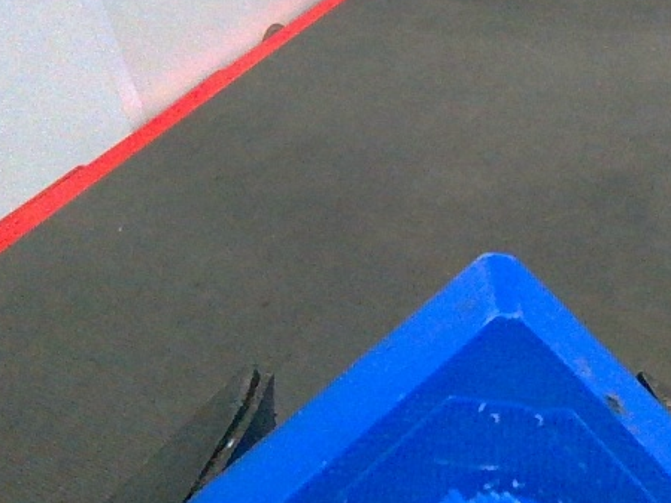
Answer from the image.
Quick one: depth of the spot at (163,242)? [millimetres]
588 millimetres

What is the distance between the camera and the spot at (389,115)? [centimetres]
72.2 centimetres

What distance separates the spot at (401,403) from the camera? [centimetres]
6.2 centimetres

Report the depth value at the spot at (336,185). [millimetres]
622 millimetres

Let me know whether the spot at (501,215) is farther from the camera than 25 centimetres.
yes

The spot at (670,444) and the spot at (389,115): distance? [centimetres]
68.8 centimetres

